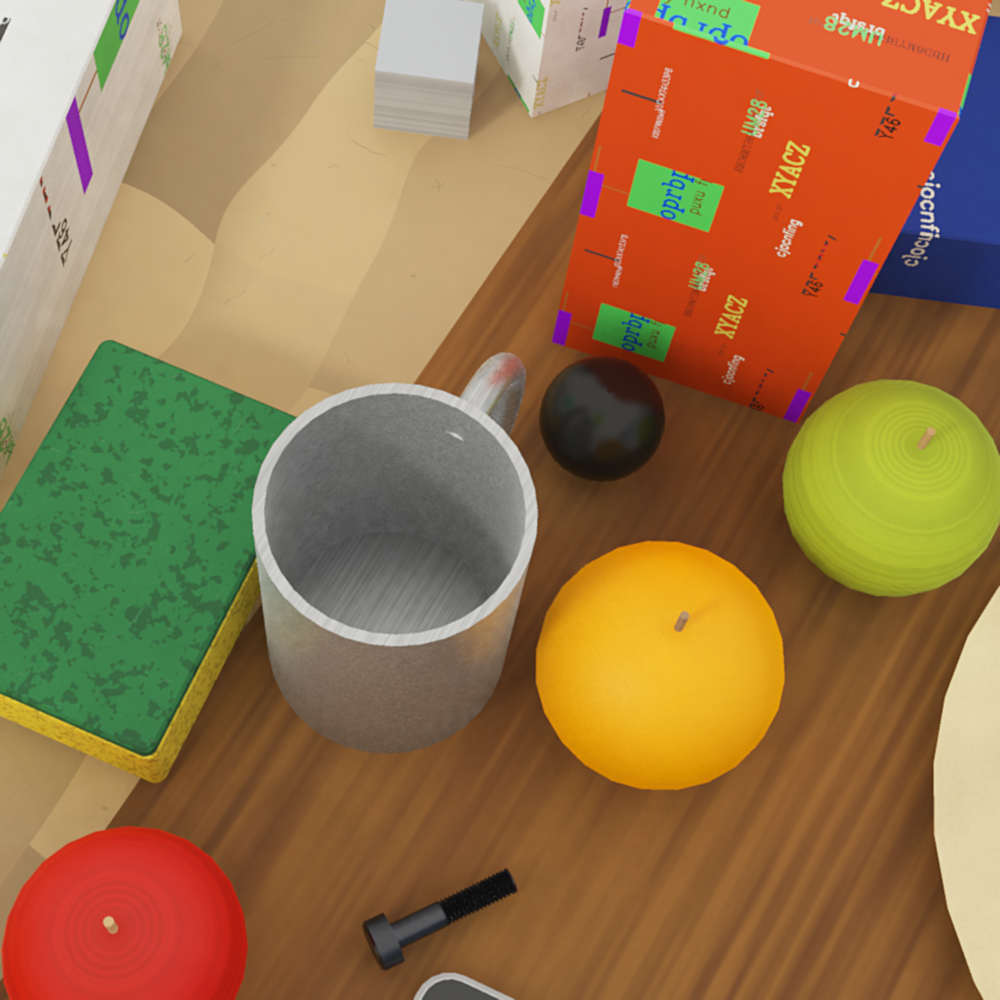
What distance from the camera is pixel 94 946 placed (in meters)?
0.463

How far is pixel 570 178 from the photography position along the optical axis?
635 millimetres

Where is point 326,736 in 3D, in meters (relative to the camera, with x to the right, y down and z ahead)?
(-0.052, 0.071, 0.548)

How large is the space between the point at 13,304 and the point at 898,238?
0.279 m

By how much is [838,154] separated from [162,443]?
214 mm

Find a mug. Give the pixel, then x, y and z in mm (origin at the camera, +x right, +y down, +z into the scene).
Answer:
(395, 556), at (-33, 18, 570)

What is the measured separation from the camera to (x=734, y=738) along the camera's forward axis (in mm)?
507

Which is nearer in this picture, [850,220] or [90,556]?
[850,220]

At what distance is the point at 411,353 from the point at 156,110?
0.128 meters

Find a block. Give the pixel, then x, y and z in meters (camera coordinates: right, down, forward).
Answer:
(427,66), at (-0.024, -0.145, 0.609)

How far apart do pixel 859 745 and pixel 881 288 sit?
0.160m

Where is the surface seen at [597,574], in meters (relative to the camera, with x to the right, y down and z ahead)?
(0.028, 0.021, 0.518)

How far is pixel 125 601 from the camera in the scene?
0.524 meters

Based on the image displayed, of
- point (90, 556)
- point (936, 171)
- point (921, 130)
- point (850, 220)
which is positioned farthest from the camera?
point (936, 171)

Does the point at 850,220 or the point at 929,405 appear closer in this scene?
the point at 850,220

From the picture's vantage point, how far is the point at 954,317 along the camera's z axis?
2.049 ft

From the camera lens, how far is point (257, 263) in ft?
2.009

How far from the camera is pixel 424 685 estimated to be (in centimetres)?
49.1

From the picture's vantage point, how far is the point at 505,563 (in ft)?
1.727
